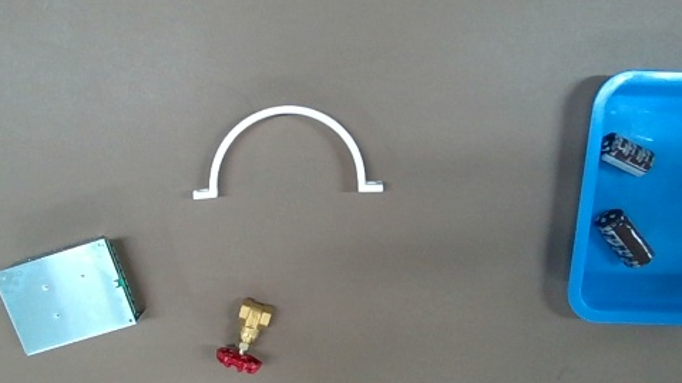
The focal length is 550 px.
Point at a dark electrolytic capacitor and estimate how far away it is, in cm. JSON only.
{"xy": [624, 238], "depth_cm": 57.2}
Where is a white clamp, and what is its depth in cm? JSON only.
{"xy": [363, 185], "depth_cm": 57.2}
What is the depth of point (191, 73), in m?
0.576
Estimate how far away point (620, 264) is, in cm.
60.4
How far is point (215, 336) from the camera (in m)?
0.632
